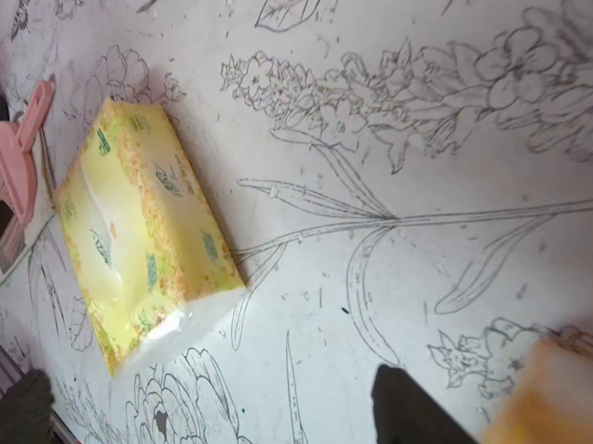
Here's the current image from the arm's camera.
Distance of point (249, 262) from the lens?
21.4 cm
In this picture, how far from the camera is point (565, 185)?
13.7 cm
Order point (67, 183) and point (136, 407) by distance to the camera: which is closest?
point (67, 183)
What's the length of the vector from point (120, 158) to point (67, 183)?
6.9 cm
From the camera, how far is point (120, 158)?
21.1 cm
